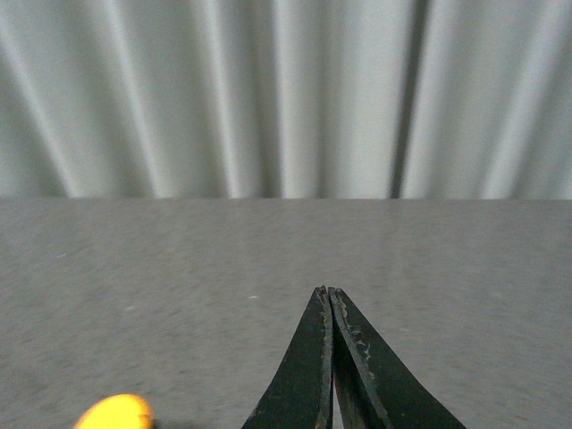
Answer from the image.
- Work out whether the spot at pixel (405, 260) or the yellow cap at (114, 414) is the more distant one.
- The spot at pixel (405, 260)
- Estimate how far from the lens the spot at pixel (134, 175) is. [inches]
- About 22.9 in
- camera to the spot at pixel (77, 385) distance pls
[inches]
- About 11.3 in
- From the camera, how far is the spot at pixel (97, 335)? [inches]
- About 12.9 in
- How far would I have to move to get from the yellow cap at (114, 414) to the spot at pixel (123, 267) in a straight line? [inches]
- About 9.4 in
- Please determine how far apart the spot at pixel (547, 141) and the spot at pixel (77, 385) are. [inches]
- About 23.4 in
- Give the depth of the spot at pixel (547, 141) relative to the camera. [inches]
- About 18.3 in
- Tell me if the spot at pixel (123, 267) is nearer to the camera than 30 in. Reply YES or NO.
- YES
